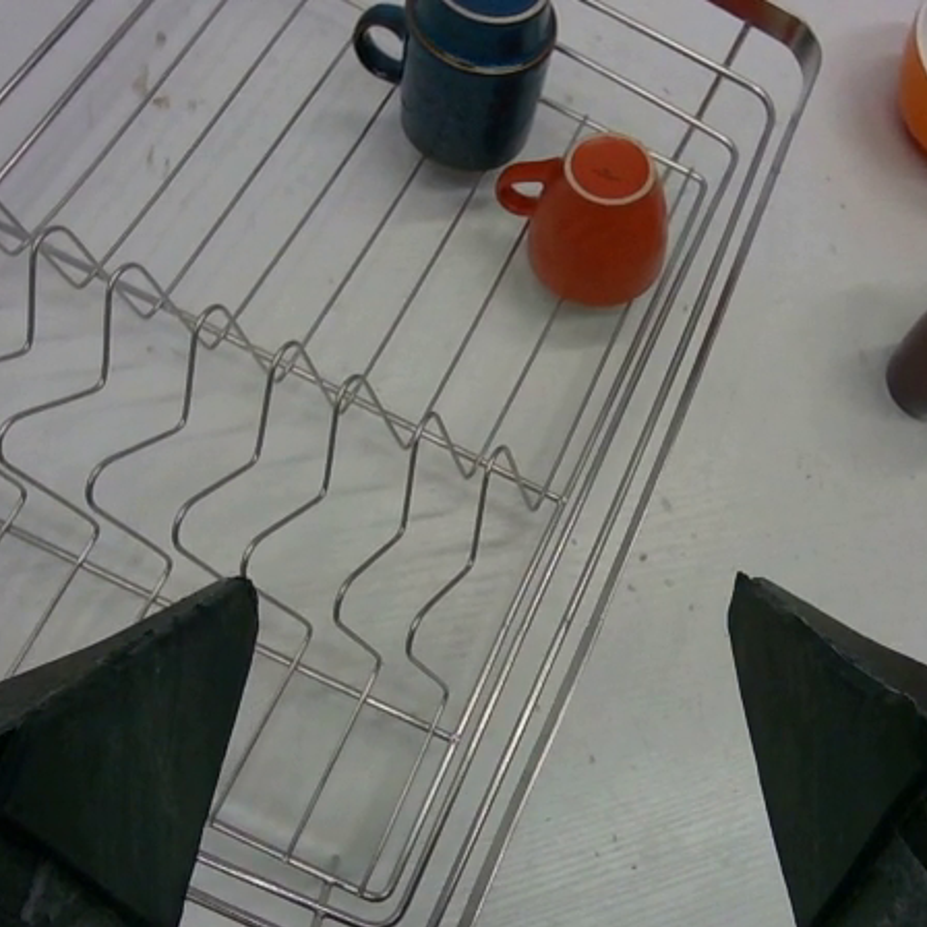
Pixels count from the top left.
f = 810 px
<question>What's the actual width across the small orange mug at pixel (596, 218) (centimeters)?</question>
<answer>6.3 centimeters</answer>
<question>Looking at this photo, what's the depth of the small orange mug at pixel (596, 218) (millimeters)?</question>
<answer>329 millimeters</answer>
